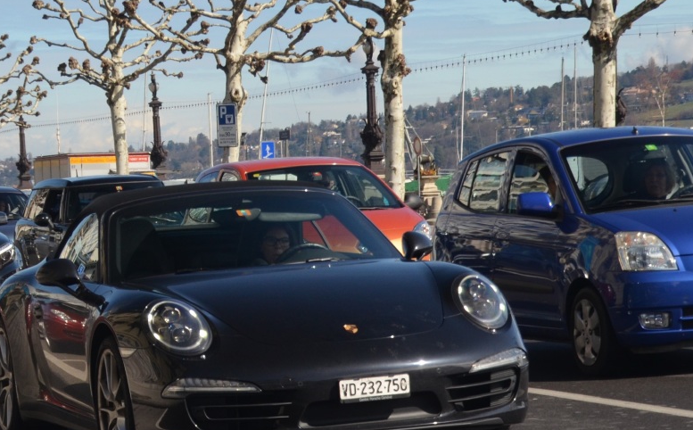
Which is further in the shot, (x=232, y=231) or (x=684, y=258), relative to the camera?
(x=684, y=258)

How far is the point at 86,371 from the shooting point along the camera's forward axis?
7844 mm

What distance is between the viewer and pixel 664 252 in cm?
1069

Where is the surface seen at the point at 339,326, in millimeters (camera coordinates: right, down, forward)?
(-30, 476, 7040)

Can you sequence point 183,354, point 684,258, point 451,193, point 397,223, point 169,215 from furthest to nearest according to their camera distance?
point 397,223 → point 451,193 → point 684,258 → point 169,215 → point 183,354

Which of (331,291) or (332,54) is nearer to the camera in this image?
(331,291)

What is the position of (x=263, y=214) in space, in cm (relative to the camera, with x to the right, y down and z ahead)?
(-42, 0, 831)

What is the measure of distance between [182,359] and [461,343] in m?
1.21

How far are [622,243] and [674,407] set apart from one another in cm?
174

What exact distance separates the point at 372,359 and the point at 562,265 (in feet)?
15.5

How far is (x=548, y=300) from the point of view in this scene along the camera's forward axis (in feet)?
38.2

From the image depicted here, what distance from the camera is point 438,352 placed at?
7034 millimetres

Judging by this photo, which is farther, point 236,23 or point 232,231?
point 236,23

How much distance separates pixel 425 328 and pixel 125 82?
55.5m

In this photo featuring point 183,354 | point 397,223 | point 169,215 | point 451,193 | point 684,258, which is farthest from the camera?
point 397,223

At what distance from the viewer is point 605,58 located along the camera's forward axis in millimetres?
29490

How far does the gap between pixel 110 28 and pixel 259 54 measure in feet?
44.7

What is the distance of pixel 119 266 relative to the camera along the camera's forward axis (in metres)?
8.06

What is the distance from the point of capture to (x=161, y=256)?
26.4ft

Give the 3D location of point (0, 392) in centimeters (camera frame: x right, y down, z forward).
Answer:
(-200, 102, 943)

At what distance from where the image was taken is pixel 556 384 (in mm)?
10785

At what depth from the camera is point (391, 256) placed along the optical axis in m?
8.25

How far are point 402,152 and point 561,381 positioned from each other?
27888 millimetres
